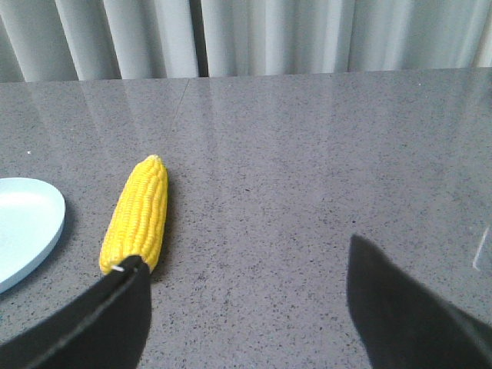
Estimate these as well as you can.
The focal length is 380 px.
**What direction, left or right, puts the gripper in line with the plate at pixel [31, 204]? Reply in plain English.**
From what I can see, left.

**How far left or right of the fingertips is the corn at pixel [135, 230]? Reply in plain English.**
Best guess: 10.1 centimetres to the left.

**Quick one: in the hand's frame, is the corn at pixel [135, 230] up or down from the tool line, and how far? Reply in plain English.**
The TCP, moving up or down in gripper coordinates to center on the corn at pixel [135, 230], needs to go 9.3 centimetres down.

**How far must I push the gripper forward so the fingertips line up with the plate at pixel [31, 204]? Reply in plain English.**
About 29.6 centimetres.

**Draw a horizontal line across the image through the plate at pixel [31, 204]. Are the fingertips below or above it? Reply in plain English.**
In the image, the fingertips are below the plate at pixel [31, 204].

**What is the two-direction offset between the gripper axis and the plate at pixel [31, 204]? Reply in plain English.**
The gripper should go 24.6 centimetres to the left and 11.2 centimetres down.

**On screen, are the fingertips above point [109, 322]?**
Yes.

